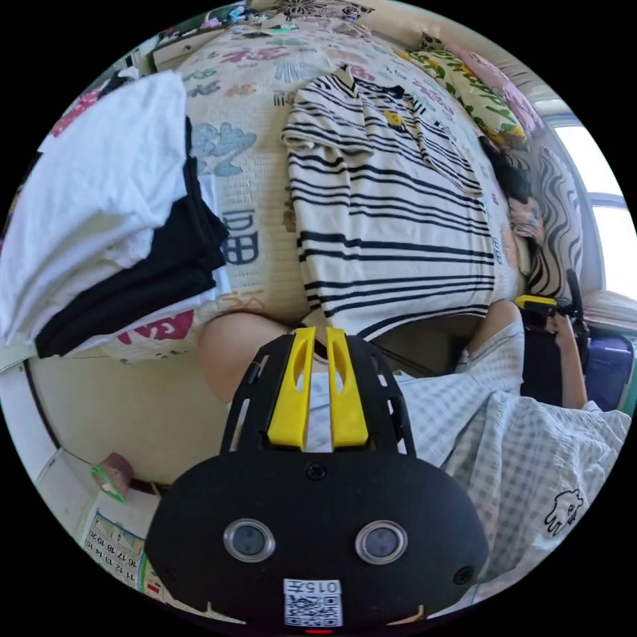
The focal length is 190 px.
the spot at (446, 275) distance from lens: 0.36 meters
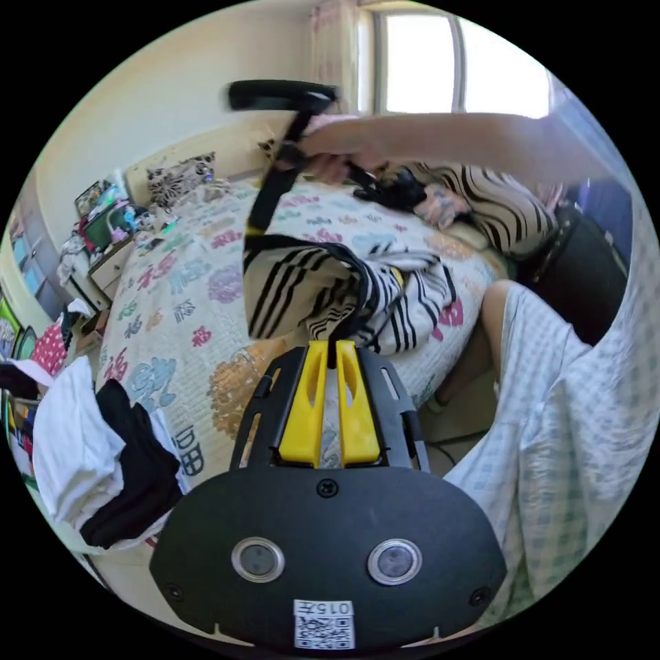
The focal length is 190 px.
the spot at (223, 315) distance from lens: 0.42 meters
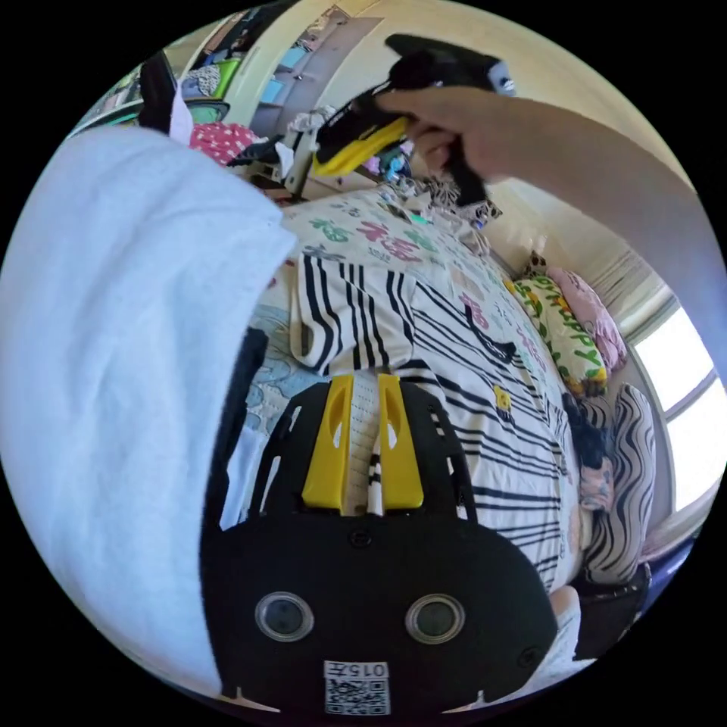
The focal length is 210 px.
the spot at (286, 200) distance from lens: 1.36 meters
